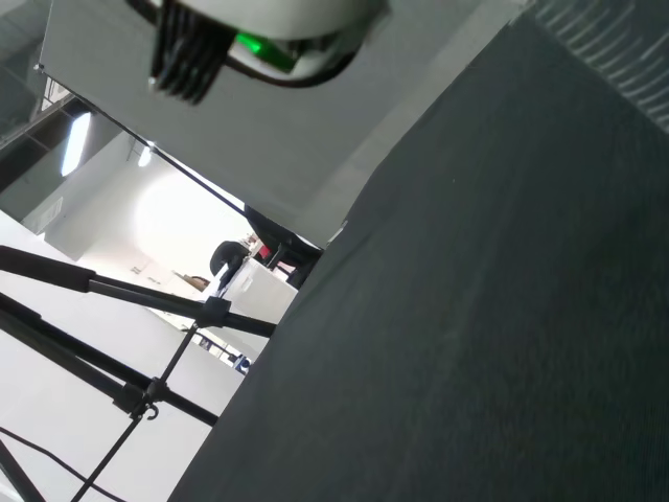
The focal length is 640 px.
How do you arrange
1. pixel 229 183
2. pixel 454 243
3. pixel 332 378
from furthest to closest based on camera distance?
pixel 229 183 → pixel 332 378 → pixel 454 243

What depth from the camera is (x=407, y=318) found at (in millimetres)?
335

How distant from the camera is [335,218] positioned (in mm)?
2518

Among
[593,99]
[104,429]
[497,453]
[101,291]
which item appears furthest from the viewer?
[104,429]

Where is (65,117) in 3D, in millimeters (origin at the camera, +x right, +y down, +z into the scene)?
(-3340, -1653, 7912)

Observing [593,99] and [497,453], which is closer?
[497,453]

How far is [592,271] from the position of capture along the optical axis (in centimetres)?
19.9

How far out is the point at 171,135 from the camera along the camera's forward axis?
7.875ft

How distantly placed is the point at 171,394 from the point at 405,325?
2.407ft

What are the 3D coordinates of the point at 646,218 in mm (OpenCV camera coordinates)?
(92, -10, 192)

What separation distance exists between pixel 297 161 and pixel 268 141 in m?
0.127

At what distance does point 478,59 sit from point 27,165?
7665mm

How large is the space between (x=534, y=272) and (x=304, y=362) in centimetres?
28.9

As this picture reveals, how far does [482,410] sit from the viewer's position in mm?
202

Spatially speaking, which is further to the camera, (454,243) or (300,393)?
(300,393)

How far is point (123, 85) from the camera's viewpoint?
7.407ft

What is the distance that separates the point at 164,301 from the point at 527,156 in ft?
1.919

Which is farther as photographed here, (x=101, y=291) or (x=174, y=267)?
(x=174, y=267)

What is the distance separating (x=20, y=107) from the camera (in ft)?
23.058

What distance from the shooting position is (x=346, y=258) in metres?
0.650

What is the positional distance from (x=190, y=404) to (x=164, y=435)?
91.4 cm

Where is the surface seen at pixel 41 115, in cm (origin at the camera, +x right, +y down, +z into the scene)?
(-343.5, -158.7, 748.2)

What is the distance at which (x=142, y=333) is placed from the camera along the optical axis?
1.983 metres
